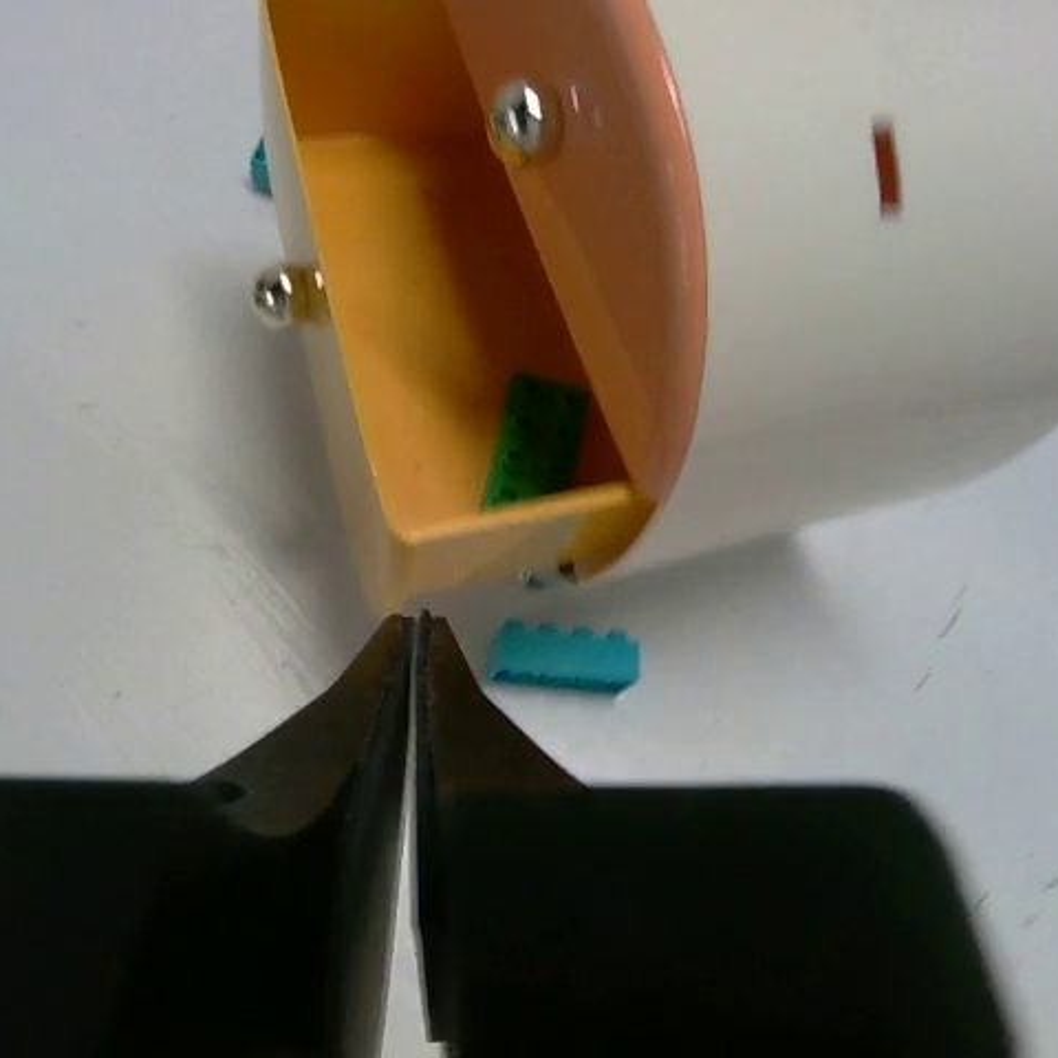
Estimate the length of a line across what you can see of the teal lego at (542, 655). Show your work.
Actual size ~ 6.8 cm
Edge pixels: (487, 649), (641, 666)
Size in pixels = sqrt((641 - 487)**2 + (666 - 649)**2) = 155 px
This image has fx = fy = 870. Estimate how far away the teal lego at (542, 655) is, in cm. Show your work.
Depth = focal length * actual size / size in pixels = 870 * 6.8 / 155 = 38.2 cm
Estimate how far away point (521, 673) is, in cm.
37.9
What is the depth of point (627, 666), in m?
0.380
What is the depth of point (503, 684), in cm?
40.2
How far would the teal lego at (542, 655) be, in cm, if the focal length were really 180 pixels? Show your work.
Depth = focal length * actual size / size in pixels = 180 * 6.8 / 155 = 7.9 cm
